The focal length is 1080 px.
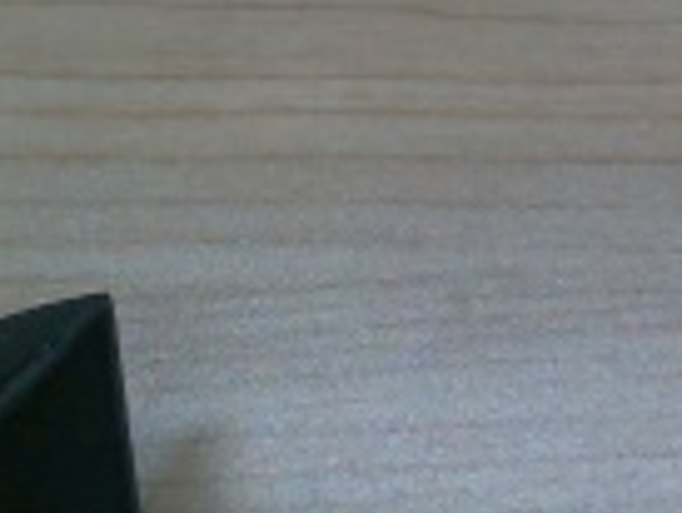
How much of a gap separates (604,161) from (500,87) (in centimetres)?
1.6

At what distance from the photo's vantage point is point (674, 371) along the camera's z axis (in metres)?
0.105

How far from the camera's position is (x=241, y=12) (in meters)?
0.136

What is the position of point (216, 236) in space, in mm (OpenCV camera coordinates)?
(-13, -2, 122)

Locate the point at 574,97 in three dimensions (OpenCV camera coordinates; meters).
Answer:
(0.027, -0.018, 0.122)

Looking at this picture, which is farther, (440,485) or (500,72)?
(500,72)

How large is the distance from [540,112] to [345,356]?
0.036 m

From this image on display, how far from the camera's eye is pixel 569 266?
0.112m

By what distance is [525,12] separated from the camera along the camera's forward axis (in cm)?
12.8

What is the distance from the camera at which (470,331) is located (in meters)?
0.111

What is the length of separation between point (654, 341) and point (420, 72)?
1.68 inches

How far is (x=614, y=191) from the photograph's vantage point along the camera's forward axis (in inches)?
4.53

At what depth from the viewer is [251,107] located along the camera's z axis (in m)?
0.129

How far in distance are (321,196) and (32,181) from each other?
3.2 centimetres

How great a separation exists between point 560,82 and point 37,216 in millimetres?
60

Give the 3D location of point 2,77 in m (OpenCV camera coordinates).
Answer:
(-0.038, -0.021, 0.137)

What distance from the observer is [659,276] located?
110 millimetres

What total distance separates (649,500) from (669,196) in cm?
3.4

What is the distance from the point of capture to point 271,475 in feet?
0.354
